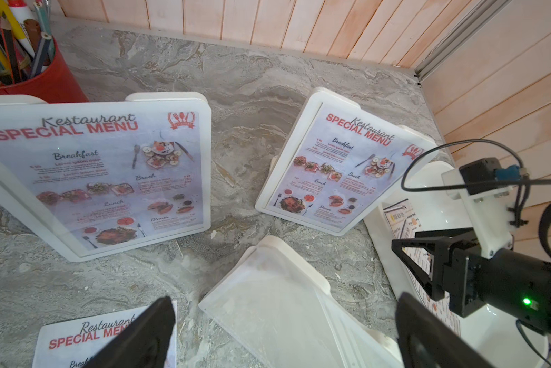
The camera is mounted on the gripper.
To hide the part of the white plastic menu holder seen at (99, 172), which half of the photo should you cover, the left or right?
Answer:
left
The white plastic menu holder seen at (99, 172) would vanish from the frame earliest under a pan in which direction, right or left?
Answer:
right
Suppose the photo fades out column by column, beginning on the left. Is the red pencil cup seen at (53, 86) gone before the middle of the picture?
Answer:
yes
